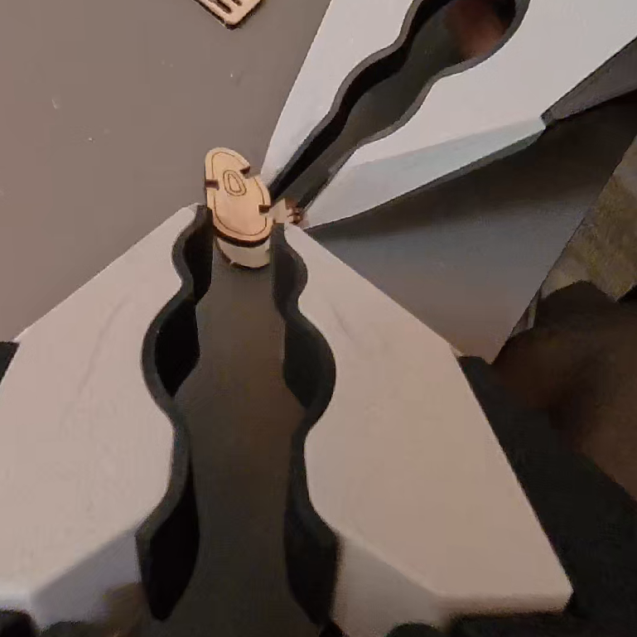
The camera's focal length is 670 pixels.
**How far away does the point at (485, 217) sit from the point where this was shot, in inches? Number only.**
8.9

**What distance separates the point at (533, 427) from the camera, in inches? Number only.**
3.4

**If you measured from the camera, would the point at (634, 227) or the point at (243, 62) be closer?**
point at (243, 62)

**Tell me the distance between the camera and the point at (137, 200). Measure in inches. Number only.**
6.5

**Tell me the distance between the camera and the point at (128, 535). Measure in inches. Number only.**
2.7

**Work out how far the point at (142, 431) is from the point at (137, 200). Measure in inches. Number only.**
3.9

